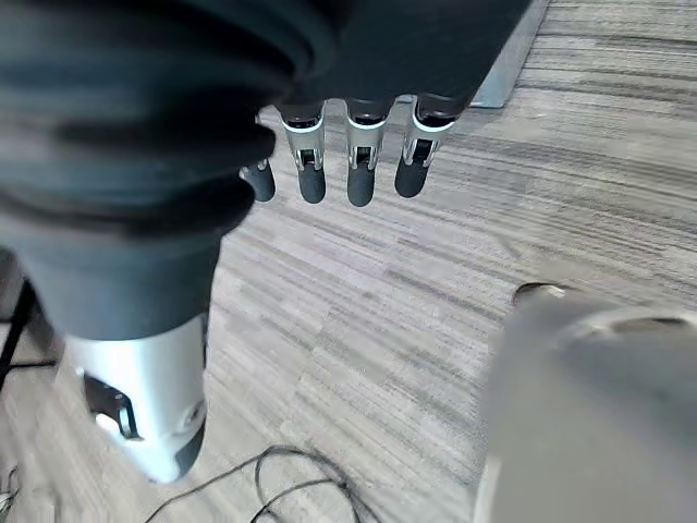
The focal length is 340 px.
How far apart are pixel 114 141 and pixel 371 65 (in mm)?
65

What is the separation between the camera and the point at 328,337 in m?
0.740

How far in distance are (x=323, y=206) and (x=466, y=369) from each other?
0.462 metres

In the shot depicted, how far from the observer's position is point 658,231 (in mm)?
475

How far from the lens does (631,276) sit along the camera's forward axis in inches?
19.05

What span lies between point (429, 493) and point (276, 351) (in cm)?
42.6

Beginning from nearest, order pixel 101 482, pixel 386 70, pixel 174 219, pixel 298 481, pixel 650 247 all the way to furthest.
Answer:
pixel 174 219 < pixel 386 70 < pixel 650 247 < pixel 298 481 < pixel 101 482

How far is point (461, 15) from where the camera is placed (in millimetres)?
75

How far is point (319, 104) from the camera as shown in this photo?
0.116 meters

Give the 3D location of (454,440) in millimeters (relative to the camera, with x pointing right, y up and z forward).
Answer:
(216, -276, 582)

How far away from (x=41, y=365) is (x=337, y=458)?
49.79 inches

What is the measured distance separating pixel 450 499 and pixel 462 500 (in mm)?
20

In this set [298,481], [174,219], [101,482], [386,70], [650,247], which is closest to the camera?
[174,219]

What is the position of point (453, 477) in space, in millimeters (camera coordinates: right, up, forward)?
(212, -337, 578)

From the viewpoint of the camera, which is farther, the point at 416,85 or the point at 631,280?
the point at 631,280

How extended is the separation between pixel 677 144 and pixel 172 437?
70.7cm

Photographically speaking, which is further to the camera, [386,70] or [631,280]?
[631,280]

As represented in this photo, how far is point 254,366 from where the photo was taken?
850mm

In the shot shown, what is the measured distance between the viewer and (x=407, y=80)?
9.3 centimetres

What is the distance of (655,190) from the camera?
48.3 centimetres

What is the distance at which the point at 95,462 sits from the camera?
47.96 inches

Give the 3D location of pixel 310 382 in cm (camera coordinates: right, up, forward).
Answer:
(-4.0, -22.8, 75.0)
